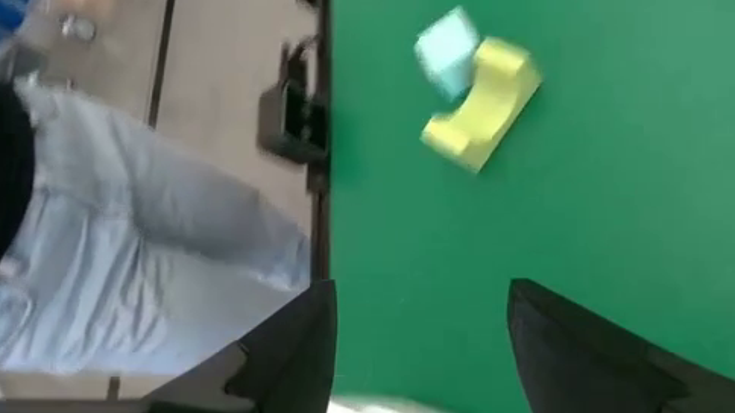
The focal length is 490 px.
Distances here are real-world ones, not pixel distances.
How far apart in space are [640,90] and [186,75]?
2142 millimetres

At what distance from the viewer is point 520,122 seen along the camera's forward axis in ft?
0.907

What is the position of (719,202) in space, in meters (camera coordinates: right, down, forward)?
(0.154, -0.002, 0.213)

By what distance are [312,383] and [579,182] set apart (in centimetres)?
21.0

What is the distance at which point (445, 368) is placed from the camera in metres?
0.266

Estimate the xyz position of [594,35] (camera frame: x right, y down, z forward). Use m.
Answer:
(0.122, -0.092, 0.264)

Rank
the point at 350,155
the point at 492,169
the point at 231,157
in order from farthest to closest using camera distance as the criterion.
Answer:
the point at 231,157 > the point at 350,155 > the point at 492,169

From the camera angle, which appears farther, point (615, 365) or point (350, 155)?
point (350, 155)

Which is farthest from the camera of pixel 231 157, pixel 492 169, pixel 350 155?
pixel 231 157

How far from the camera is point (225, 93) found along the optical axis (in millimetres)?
1903

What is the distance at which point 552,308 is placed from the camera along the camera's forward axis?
8.7 cm

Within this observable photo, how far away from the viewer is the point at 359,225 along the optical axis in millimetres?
324

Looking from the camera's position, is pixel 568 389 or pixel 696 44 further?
pixel 696 44

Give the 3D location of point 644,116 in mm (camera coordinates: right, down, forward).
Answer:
(136, -44, 239)

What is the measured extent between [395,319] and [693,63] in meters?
0.203

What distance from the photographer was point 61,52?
2.914 m

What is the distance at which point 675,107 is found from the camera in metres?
0.232

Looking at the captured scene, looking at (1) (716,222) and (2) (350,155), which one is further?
(2) (350,155)

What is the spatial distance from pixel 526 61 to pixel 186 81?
2086 mm

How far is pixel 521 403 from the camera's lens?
0.239 meters

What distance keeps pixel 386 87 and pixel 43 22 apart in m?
3.258

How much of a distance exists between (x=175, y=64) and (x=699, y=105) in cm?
228.2

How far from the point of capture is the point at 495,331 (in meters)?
0.255
